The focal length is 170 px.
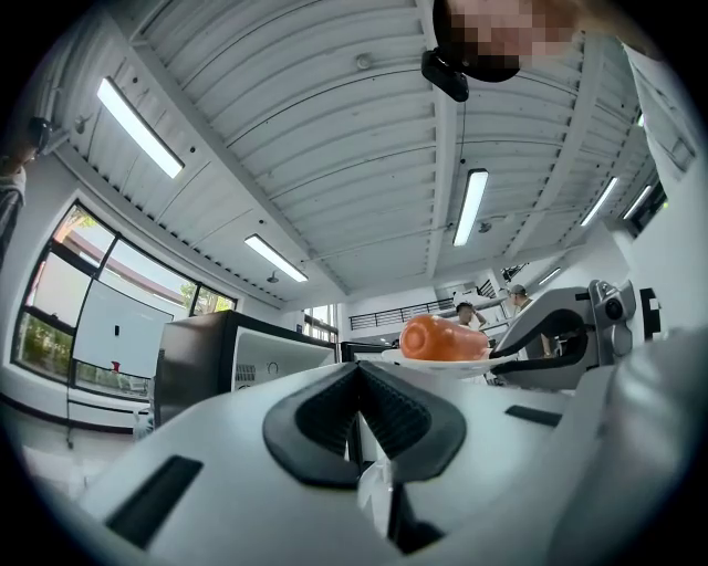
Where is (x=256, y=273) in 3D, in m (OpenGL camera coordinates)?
(-1.968, 0.176, -3.045)

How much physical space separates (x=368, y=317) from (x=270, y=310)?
254.0 centimetres

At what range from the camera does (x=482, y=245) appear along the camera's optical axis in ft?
8.834

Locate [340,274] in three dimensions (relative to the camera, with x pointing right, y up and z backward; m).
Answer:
(-0.293, 0.154, -3.304)

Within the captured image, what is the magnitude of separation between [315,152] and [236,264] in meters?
2.480

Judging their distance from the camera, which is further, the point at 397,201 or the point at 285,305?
the point at 285,305

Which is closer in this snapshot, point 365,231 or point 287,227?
point 287,227

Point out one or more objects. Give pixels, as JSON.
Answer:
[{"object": "plate", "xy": [437, 360]}]

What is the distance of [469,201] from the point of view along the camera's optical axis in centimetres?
144.9

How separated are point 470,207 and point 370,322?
3.424 meters

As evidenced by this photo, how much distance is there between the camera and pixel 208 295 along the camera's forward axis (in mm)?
2709

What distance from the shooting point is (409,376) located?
0.269 ft

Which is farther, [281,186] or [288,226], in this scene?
[288,226]

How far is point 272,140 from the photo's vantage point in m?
1.123

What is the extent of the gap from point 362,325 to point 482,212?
11.663 feet

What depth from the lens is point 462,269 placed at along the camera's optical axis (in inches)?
124.90

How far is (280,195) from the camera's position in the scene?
5.373ft

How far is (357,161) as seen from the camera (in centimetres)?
141.1
